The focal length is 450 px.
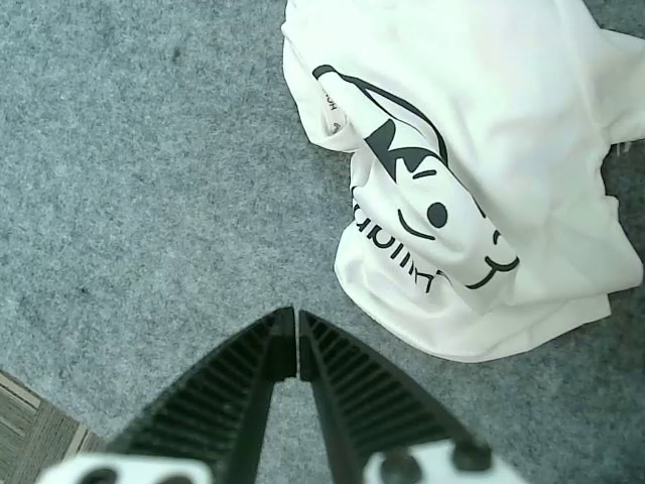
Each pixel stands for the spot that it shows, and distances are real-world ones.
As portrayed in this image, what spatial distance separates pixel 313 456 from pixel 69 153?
241mm

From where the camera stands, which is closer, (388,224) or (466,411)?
(388,224)

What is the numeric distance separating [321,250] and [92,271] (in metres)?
0.150

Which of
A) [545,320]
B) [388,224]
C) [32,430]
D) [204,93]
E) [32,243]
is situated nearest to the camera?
[388,224]

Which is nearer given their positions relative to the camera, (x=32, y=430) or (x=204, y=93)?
(x=204, y=93)

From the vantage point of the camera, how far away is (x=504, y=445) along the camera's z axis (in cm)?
23.9

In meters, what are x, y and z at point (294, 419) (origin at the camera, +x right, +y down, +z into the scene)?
(-0.015, 0.103, 0.265)

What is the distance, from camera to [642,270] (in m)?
0.198

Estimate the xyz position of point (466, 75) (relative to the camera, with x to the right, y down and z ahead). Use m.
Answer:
(0.066, -0.076, 0.206)

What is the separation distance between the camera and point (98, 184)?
290 millimetres

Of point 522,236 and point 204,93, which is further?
point 204,93

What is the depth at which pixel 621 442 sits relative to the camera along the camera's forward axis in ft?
0.756

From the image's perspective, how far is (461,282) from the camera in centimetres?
18.3

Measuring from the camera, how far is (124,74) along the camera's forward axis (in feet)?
0.936

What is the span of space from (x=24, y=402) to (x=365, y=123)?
1.309 meters

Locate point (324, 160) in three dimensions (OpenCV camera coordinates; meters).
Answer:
(0.002, -0.047, 0.260)

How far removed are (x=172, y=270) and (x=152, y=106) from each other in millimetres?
102

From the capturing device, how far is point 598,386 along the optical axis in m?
0.233

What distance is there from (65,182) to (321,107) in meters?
0.178

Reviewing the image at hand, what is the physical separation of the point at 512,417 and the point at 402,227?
0.423 ft

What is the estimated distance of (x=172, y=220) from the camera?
280 mm

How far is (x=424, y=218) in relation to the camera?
0.608 feet

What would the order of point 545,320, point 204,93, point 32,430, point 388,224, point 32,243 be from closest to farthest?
point 388,224 → point 545,320 → point 204,93 → point 32,243 → point 32,430
